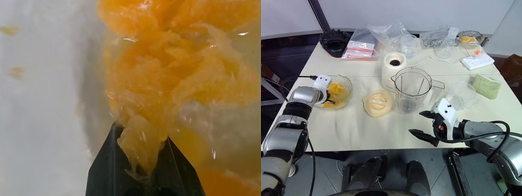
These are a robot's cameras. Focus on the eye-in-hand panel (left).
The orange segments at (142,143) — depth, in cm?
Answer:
I'd estimate 6.9 cm.
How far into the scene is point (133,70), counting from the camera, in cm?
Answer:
Its depth is about 8.4 cm.
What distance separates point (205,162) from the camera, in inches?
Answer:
The camera is 3.7 in from point (205,162).
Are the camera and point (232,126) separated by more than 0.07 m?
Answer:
Yep
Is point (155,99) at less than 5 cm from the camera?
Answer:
Nope
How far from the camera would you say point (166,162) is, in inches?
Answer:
Estimated at 2.7 in.
